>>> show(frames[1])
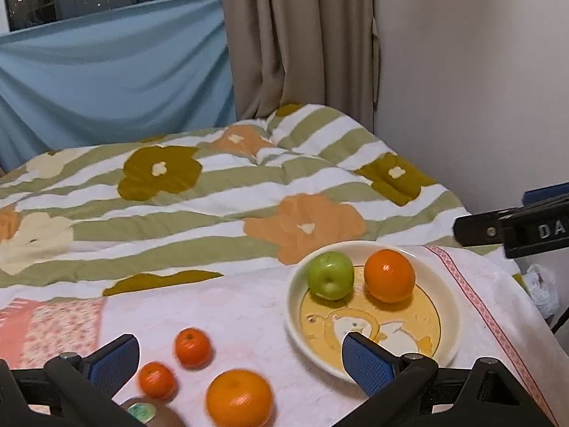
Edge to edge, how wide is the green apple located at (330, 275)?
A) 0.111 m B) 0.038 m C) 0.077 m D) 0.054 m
D
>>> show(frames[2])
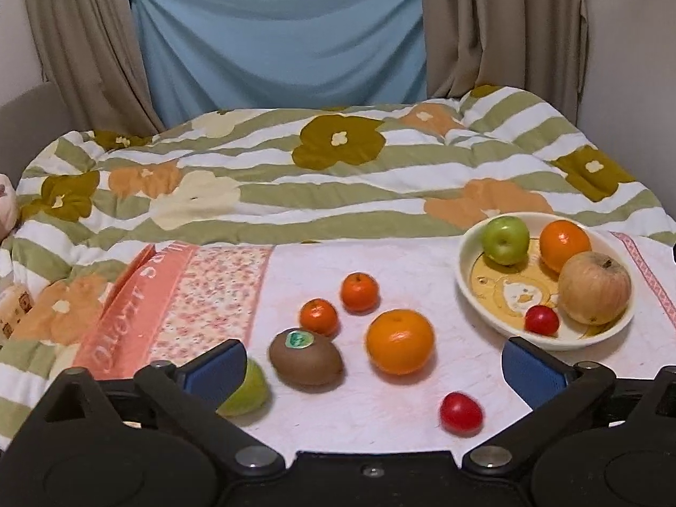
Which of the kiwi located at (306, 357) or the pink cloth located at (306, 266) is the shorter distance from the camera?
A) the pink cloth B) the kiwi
B
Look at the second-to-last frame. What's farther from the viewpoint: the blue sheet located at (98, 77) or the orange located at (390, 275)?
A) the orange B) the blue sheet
B
